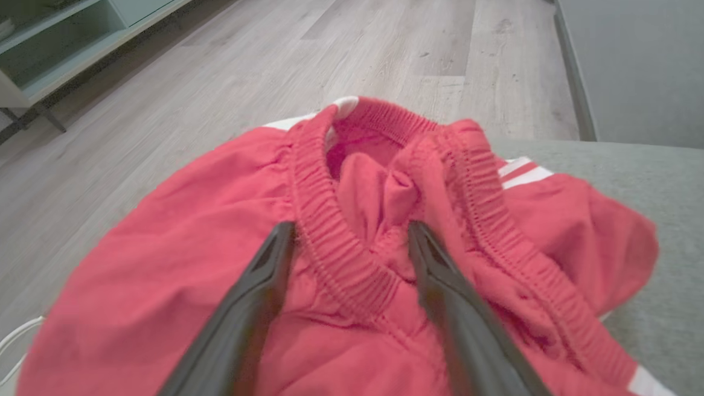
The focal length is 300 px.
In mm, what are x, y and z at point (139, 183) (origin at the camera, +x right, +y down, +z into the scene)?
(-631, -44, 861)

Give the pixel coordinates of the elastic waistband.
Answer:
(337, 253)

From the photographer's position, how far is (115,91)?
4.406 ft

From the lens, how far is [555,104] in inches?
30.93

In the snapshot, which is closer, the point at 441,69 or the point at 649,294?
the point at 649,294

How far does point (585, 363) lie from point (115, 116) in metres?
1.538

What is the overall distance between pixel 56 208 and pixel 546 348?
1.226 meters

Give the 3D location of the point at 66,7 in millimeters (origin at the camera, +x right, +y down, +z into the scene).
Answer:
(-1211, -811, 1183)

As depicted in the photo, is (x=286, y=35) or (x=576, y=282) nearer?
(x=576, y=282)

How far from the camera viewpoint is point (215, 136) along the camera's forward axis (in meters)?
0.950

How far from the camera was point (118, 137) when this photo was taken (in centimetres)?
105.5

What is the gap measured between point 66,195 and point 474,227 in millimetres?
1224

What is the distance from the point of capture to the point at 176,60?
4.757 feet

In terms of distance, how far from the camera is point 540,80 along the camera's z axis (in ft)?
2.827

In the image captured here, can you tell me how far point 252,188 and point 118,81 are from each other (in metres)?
1.798

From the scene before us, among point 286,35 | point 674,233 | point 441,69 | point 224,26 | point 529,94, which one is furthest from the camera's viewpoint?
point 224,26

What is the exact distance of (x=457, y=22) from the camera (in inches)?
47.09

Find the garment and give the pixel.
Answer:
[205, 267]

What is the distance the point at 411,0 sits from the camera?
143.7 centimetres
